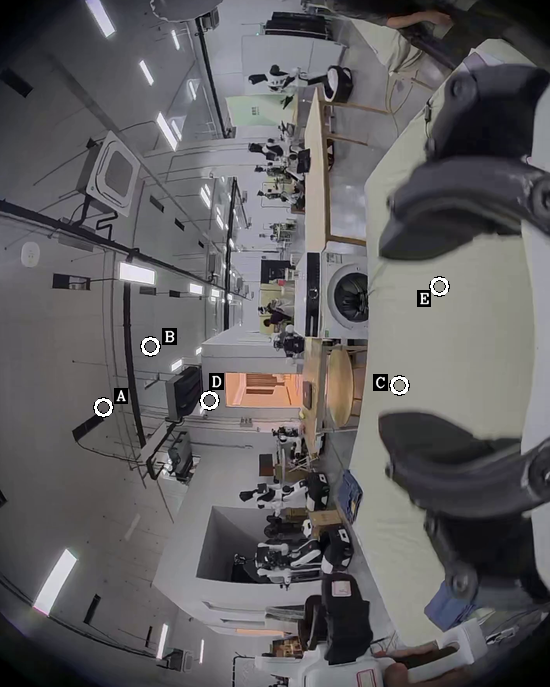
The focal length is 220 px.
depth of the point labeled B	6.92m
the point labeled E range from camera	0.53m
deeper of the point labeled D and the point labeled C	The point labeled D
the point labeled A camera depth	4.30m
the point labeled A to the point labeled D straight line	3.18m
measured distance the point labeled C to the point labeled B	7.80m
